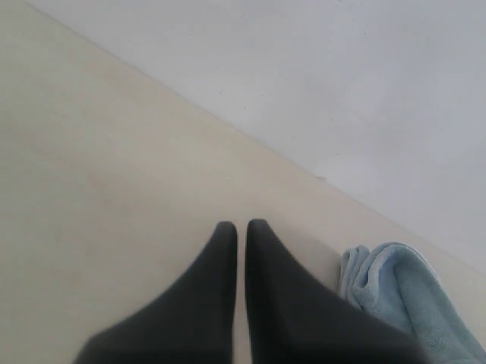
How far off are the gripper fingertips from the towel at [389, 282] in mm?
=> Approximately 363 mm.
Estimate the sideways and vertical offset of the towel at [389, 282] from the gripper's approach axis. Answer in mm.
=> 165 mm right and 202 mm down.
